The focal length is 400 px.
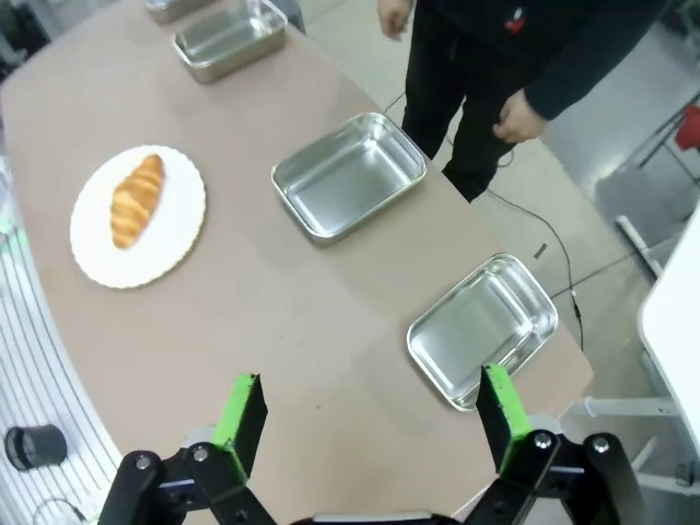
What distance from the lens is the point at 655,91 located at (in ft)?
6.35

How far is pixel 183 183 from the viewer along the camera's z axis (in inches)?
20.66

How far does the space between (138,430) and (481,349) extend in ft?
1.53

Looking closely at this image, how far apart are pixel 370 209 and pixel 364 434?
29.6cm

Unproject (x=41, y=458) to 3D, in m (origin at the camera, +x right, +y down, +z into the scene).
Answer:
(-0.520, 0.317, 0.461)

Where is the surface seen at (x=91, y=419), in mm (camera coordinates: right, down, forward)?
(-458, 263, 558)

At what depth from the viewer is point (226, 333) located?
1.580 feet

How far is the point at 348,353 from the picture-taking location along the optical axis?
484 millimetres

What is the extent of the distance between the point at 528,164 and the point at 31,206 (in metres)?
1.81

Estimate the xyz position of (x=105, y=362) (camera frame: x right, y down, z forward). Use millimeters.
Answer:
(-334, 126, 458)

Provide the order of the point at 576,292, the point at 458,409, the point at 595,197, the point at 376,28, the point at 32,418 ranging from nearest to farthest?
the point at 458,409 → the point at 32,418 → the point at 576,292 → the point at 595,197 → the point at 376,28

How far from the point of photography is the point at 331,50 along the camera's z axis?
178.2 centimetres

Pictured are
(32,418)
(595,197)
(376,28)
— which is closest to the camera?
(32,418)

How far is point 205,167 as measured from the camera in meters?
0.55

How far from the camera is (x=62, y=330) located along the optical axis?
46.4 cm

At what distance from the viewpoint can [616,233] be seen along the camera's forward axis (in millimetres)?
1574

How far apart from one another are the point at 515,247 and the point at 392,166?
1146 mm

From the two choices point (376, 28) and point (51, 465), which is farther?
point (376, 28)

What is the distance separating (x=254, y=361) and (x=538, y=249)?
1.40m

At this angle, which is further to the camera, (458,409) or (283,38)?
(283,38)

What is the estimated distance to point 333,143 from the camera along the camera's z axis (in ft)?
1.75

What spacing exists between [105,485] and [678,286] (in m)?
1.09

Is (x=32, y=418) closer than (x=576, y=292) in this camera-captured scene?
Yes
